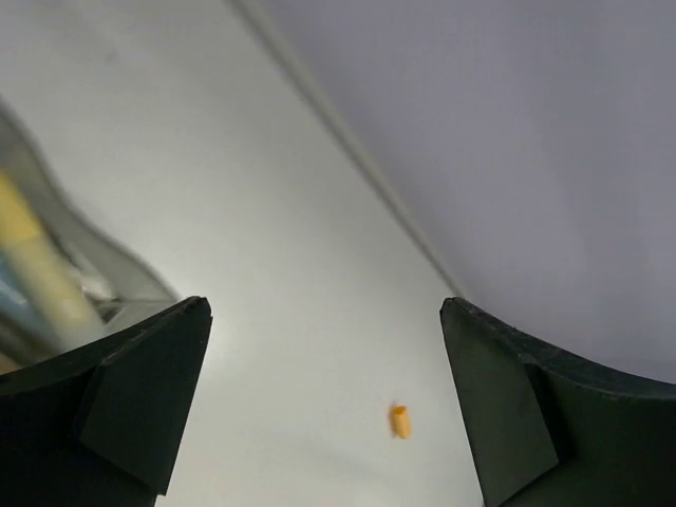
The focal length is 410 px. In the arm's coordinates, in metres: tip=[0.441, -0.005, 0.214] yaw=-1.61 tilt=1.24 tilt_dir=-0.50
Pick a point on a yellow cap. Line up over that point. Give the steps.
Yellow cap: pixel (19, 224)
Where the gripper would land: (100, 309)
Gap right in the image: about -0.049 m
Gap up in the image: about 0.047 m
Image right, in the arm's axes = (cos(yaw), sin(yaw)) = (cos(-1.61), sin(-1.61)) = (-0.039, -0.999)
Image up, in the arm's axes = (-sin(yaw), cos(yaw)) = (0.999, -0.039)
Move = gap right * image right + gap up * image up = -0.049 * (-0.039, -0.999) + 0.047 * (0.999, -0.039) = (0.049, 0.047) m
Goal = tip + move = (0.441, -0.005) + (0.049, 0.047) = (0.490, 0.042) m
Length of the move = sqrt(0.049^2 + 0.047^2) = 0.068 m
Lined up before moving (within 0.02 m)? 0.068 >= 0.02, so no
